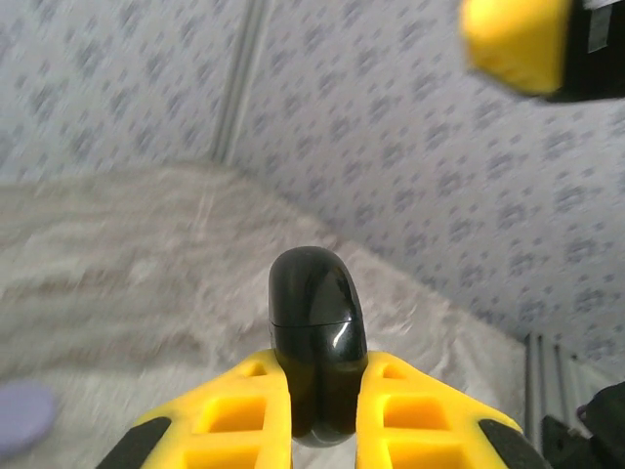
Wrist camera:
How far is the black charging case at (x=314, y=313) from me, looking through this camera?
83 mm
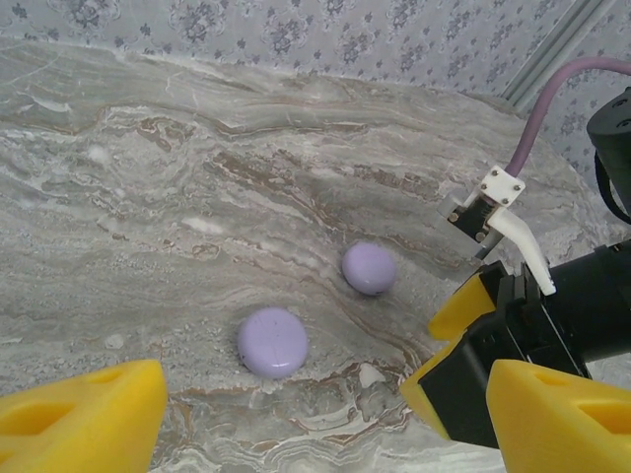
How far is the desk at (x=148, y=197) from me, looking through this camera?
318 mm
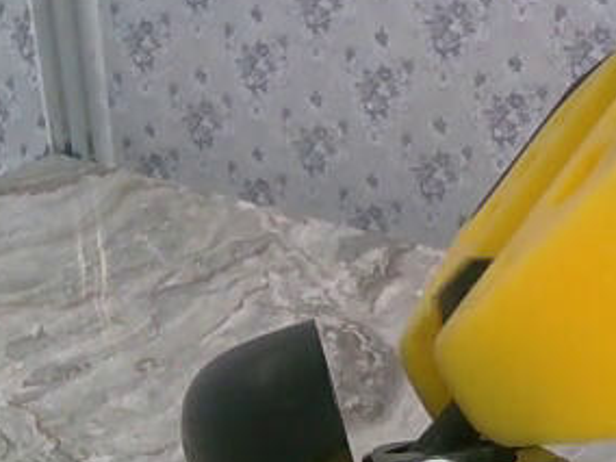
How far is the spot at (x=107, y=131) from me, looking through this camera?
883 mm
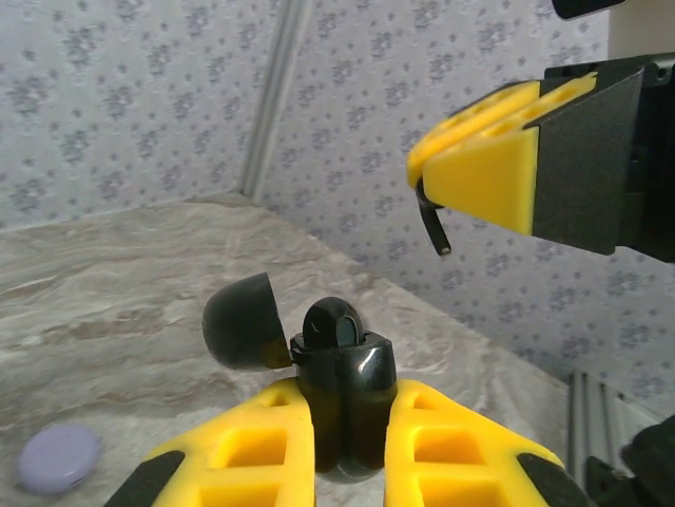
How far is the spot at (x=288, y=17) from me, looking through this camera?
763 mm
